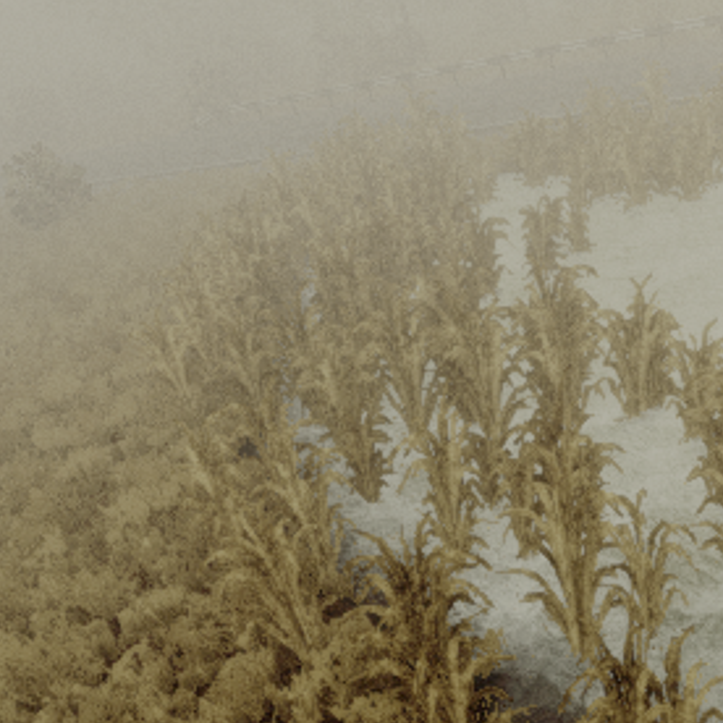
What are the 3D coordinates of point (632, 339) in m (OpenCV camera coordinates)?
(3.04, -0.24, 9.01)

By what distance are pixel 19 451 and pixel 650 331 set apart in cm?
903

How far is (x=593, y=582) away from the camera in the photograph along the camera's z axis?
6.11m

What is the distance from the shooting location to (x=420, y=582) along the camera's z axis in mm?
5626

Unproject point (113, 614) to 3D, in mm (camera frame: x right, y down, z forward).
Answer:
(-2452, 2586, 8814)

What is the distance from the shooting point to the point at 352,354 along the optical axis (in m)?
10.7

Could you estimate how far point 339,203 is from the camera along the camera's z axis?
16.7 metres

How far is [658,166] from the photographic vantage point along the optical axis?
15.7m

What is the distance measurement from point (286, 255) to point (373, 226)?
225cm

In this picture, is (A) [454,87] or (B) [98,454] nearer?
(B) [98,454]

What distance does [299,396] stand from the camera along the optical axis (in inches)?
441

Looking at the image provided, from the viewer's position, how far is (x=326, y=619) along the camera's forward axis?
305 inches

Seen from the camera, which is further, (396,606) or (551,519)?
(551,519)

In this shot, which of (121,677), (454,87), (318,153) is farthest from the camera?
(454,87)

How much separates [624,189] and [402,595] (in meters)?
12.3

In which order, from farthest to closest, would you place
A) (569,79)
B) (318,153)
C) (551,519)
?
(569,79)
(318,153)
(551,519)

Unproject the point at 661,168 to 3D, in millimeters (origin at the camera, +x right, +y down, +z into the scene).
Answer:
(5873, -3722, 15794)

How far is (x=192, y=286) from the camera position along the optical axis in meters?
13.9

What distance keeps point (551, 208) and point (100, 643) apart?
422 inches

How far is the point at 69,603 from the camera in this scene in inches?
340

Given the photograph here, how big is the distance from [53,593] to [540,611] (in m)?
5.02

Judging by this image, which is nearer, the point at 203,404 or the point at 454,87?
the point at 203,404
